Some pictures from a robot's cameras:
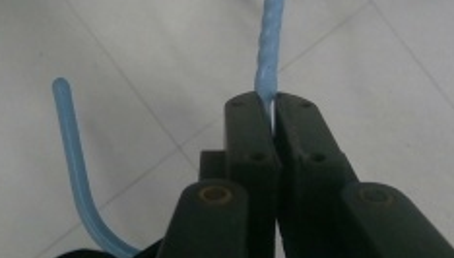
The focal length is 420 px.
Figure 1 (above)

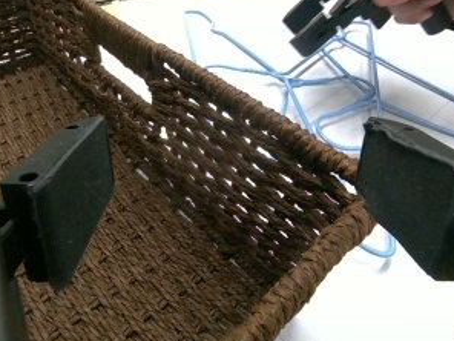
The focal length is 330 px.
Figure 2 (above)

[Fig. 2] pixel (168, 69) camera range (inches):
8
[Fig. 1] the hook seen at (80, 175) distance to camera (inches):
7
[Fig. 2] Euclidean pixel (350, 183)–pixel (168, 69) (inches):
5
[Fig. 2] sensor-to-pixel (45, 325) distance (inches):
7
